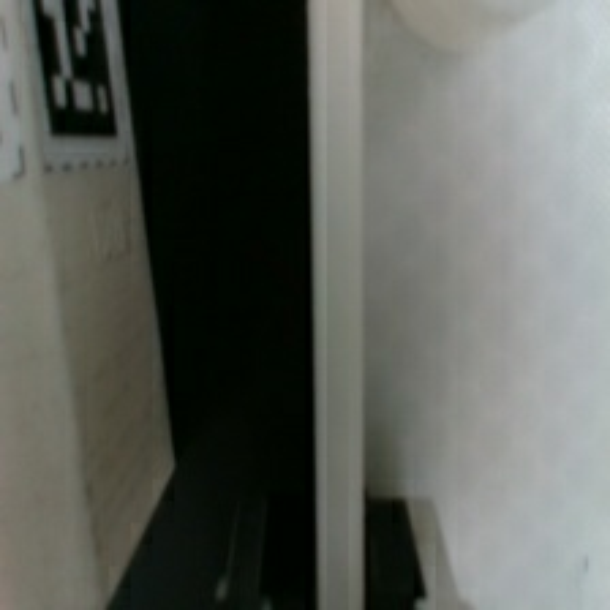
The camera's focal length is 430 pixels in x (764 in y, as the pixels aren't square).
Q: depth check: point (91, 415) beyond point (379, 486)?
A: nope
Q: What depth would a depth sensor at the camera report for point (121, 491)?
A: 72mm
Q: Out of point (36, 352) and point (543, 164), which is closer in?
A: point (36, 352)
Q: Compute the depth of point (537, 77) in camera coordinates.
A: 79mm
